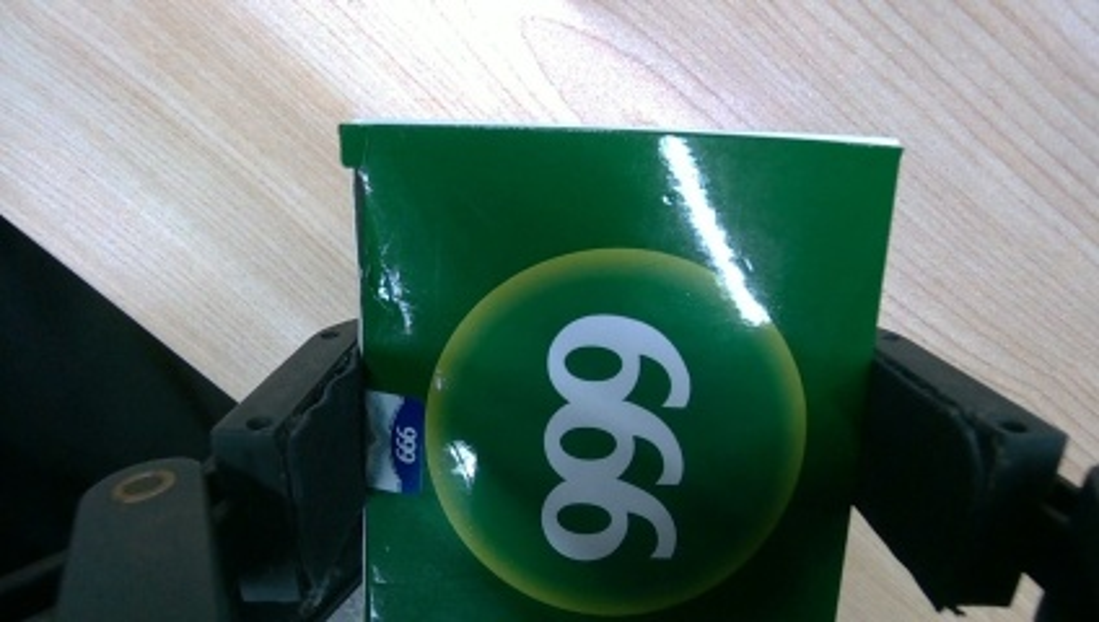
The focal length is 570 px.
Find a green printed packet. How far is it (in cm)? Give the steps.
Position in the image: (623, 276)
Edges: (369, 373), (867, 373)
Span in the image = 867 - 369 = 498 px
True span ≈ 7.0 cm
Depth = focal length · true span / span in the image = 570 · 7.0 / 498 = 8.0 cm
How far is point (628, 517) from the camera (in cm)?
8.1
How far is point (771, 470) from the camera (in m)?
0.080
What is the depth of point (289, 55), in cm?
14.7
